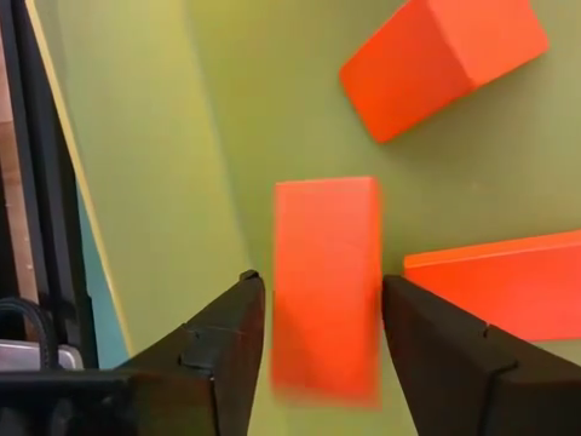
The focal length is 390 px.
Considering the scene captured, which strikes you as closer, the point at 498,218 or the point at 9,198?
the point at 498,218

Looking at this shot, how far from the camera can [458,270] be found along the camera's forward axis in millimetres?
116

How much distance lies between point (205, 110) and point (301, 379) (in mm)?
99

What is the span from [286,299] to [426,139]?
0.073 m

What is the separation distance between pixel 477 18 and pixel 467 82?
1.7 centimetres

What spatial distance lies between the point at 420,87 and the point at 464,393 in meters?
0.082

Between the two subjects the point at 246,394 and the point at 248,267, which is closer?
the point at 246,394

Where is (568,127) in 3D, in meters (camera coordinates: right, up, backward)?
(0.087, 0.028, -0.122)

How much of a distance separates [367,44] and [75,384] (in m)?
0.116

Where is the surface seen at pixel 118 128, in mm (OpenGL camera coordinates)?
(-49, 25, -110)

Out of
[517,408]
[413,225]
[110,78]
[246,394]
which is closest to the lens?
[517,408]

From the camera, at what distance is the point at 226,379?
0.063m

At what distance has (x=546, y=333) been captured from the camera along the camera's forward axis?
0.110 metres

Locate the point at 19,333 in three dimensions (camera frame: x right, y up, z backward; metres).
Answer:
(-0.119, -0.051, -0.169)

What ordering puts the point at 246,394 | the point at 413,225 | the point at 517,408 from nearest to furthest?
the point at 517,408
the point at 246,394
the point at 413,225

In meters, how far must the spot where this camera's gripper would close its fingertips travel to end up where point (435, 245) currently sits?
0.049

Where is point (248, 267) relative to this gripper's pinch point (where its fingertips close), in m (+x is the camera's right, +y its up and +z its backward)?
(-0.026, 0.001, -0.043)

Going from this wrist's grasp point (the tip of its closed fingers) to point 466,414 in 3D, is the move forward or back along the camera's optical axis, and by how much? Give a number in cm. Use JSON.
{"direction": "back", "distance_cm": 4.6}

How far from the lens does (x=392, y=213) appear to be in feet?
0.450

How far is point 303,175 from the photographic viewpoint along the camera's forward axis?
142 mm

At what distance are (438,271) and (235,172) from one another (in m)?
0.080

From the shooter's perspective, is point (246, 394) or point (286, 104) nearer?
point (246, 394)

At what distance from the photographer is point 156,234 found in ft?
0.390

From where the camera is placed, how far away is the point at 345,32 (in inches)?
5.20

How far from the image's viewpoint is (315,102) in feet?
0.452

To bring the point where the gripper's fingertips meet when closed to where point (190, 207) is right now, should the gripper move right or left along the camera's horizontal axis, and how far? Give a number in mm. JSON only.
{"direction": "left", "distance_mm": 44}

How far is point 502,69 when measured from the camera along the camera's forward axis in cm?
10.5
